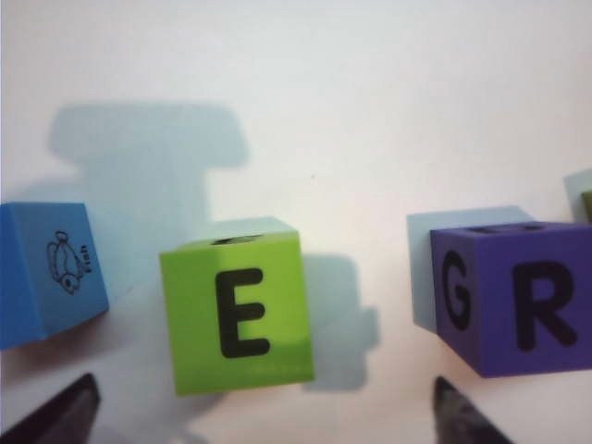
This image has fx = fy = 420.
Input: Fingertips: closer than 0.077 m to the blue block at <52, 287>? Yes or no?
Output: No.
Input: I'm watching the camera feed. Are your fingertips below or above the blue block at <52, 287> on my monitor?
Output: Below.
